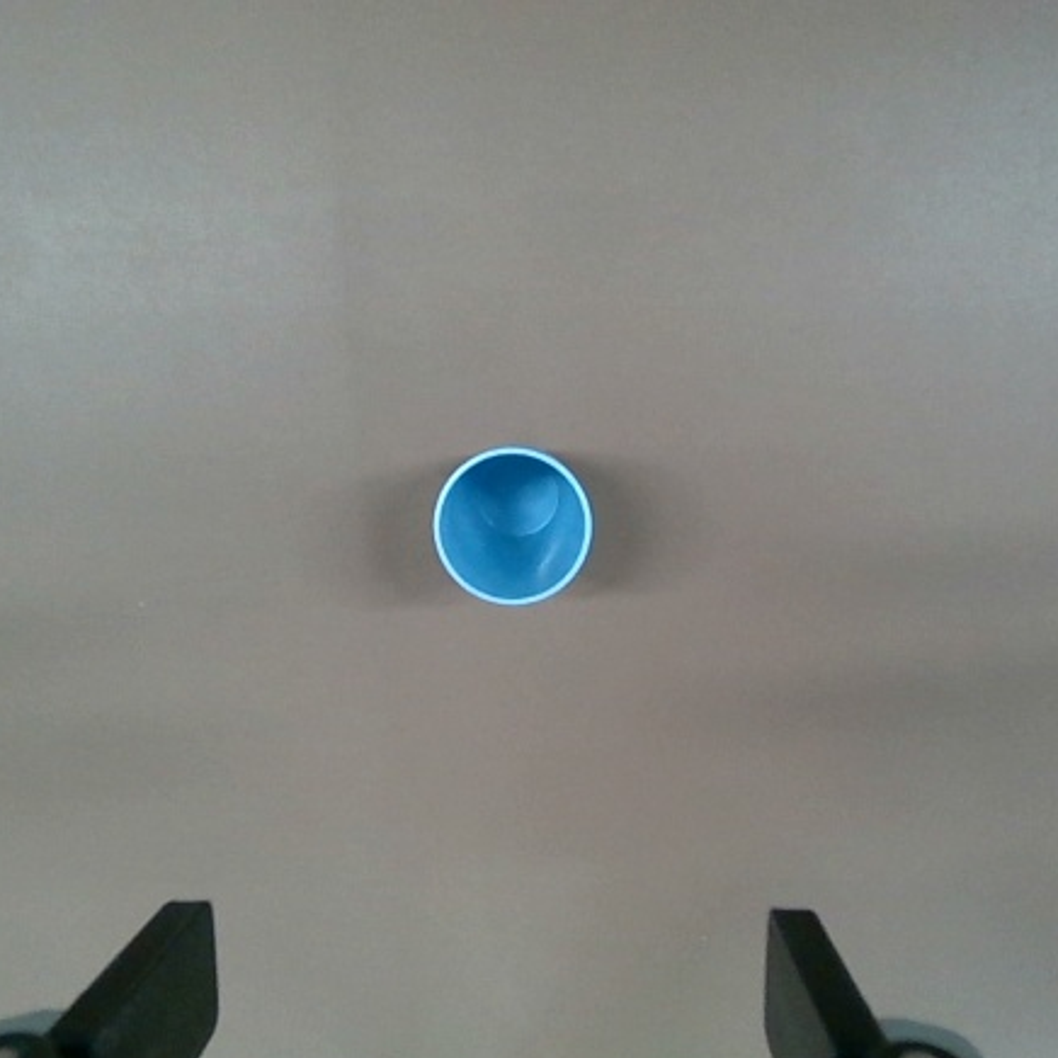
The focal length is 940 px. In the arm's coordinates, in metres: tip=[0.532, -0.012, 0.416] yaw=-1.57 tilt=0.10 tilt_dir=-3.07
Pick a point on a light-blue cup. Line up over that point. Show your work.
Light-blue cup: at (515, 515)
Spot straight below the gripper: (531, 541)
Gap right in the image ≈ -0.009 m
Gap up in the image ≈ 0.013 m
Image right, in the arm's axes = (cos(yaw), sin(yaw)) = (cos(-1.57), sin(-1.57)) = (0.001, -1.000)
Image up, in the arm's axes = (-sin(yaw), cos(yaw)) = (1.000, 0.001)
Move = gap right × image right + gap up × image up = -0.009 × (0.001, -1.000) + 0.013 × (1.000, 0.001) = (0.013, 0.009) m
New position = tip + move = (0.532, -0.012) + (0.013, 0.009) = (0.545, -0.003) m
Distance to move = √(0.013² + 0.009²) = 0.016 m
Lined up already (within 0.02 m)? 0.016 < 0.02, so yes
